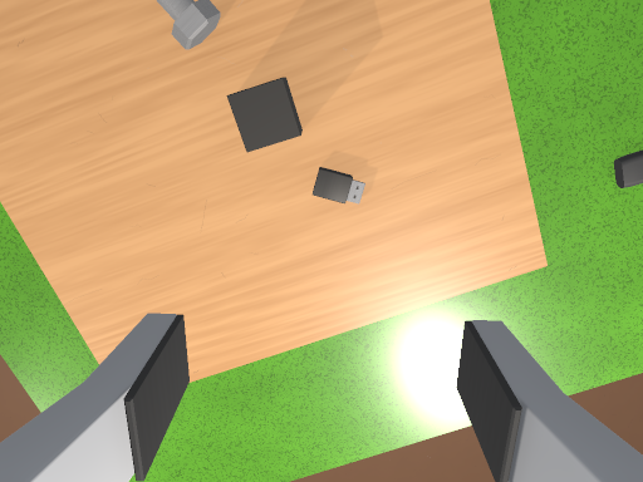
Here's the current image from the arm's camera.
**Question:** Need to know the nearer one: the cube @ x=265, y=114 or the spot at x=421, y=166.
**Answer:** The cube @ x=265, y=114.

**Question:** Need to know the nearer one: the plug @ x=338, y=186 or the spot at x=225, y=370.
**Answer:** The plug @ x=338, y=186.

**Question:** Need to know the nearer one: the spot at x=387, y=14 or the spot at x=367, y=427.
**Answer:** The spot at x=387, y=14.

